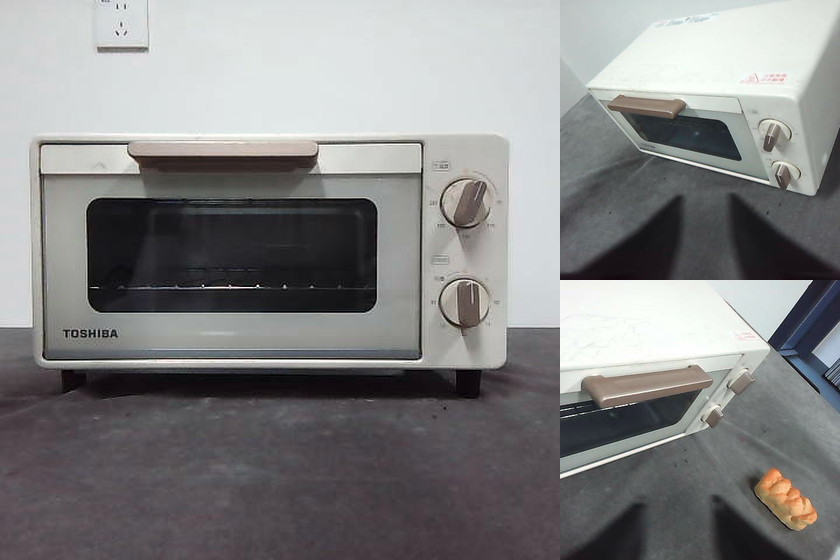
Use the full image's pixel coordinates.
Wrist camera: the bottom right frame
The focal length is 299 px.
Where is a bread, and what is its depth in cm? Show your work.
Position in the image: (786, 498)
Opposite edges: (773, 514), (798, 489)
Apparent span = sqrt((798 - 773)^2 + (514 - 489)^2) = 35 px
True span ≈ 5.7 cm
Depth = focal length * true span / apparent span = 299 * 5.7 / 35 = 48.7 cm
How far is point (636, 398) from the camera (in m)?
0.247
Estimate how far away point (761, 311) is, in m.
1.386
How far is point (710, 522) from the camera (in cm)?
44.0
